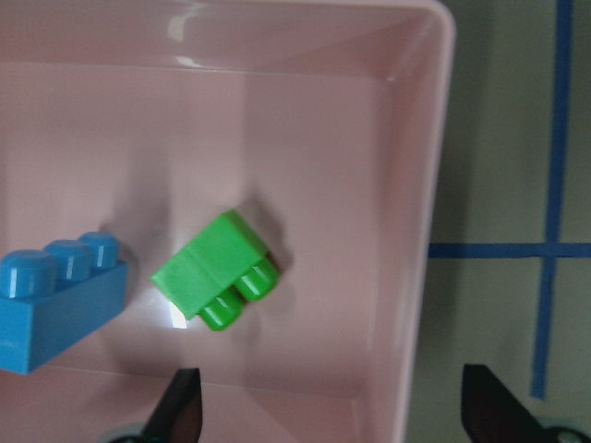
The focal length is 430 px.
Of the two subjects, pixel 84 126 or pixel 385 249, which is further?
pixel 84 126

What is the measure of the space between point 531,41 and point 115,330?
0.344m

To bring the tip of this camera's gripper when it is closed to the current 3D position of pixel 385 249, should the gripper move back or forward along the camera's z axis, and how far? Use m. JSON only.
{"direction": "forward", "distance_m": 0.113}

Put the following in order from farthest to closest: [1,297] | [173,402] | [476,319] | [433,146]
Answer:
[476,319] → [1,297] → [433,146] → [173,402]

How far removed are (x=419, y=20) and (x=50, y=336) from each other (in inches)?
9.51

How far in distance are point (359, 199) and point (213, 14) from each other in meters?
0.145

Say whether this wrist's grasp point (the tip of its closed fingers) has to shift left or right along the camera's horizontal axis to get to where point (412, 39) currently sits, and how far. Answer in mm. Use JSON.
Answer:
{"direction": "right", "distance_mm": 44}

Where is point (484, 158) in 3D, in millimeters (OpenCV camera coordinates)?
(122, -41, 281)

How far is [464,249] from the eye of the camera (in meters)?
0.288

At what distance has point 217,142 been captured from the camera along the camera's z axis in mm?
293

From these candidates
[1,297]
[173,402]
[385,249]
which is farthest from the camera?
[385,249]

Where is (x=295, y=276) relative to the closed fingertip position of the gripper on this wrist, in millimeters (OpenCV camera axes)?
(-13, -19, 138)

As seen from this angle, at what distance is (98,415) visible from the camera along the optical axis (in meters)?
0.272

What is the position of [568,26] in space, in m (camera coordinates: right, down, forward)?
(0.171, -0.123, 0.268)

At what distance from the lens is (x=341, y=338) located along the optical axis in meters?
0.300

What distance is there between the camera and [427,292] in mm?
294

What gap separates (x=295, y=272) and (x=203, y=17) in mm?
168

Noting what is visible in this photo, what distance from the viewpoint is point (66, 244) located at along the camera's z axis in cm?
25.4

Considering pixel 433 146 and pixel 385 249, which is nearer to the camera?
pixel 433 146

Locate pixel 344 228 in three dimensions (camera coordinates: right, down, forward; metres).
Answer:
(0.032, 0.005, 0.292)

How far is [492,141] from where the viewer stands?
0.279m

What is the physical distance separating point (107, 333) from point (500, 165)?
29.9 centimetres

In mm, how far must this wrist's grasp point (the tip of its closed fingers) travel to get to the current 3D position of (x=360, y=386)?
157

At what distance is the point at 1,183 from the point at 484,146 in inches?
13.31

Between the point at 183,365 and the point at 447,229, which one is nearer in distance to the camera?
the point at 447,229

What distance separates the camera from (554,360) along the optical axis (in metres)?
0.292

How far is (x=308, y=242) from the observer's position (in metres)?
0.295
